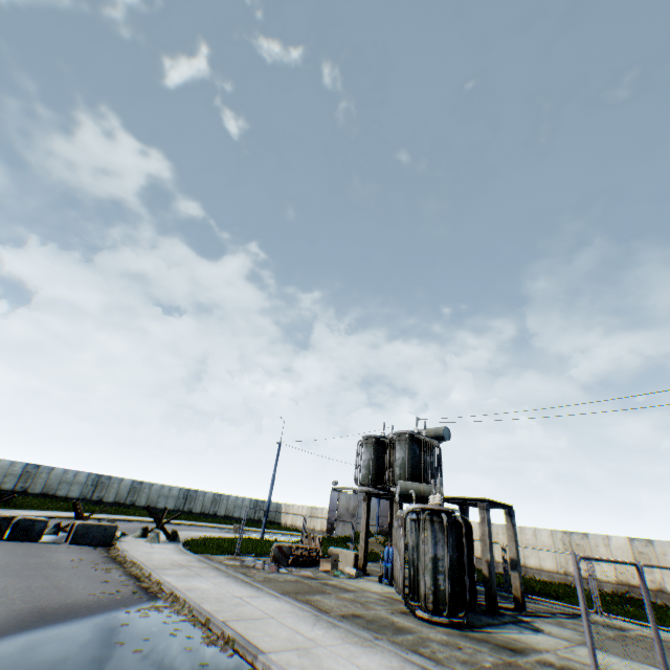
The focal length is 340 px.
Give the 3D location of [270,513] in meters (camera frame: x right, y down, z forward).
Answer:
(-10.25, 28.41, 53.31)

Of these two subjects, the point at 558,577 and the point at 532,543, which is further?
the point at 532,543

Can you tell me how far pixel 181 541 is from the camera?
1894 centimetres

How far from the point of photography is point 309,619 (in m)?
8.13

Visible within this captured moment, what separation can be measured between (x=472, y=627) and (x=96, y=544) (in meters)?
16.1

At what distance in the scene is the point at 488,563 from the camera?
12.3 metres

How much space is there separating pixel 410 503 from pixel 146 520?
28366 mm

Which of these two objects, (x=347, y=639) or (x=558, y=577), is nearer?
(x=347, y=639)

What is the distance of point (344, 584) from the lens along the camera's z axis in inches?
517

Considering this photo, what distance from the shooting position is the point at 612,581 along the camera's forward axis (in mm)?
23188

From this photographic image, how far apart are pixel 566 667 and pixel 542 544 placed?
24.7 m

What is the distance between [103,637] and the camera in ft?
20.1

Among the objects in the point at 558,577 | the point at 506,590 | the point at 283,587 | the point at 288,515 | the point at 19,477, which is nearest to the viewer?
the point at 283,587

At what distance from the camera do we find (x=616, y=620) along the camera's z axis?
13656 mm

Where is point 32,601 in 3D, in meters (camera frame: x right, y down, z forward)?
(-6.66, 5.87, 7.39)

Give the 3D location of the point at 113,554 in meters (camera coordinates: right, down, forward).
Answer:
(-9.13, 9.04, 13.81)

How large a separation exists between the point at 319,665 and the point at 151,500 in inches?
1868

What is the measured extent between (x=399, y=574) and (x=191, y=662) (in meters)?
6.92

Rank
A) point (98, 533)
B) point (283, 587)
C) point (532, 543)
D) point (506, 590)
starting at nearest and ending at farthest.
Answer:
point (283, 587) → point (98, 533) → point (506, 590) → point (532, 543)

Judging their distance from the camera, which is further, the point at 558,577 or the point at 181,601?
the point at 558,577

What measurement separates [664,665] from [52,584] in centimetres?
1398

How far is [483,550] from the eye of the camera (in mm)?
12641

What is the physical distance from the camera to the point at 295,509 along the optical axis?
5178 centimetres
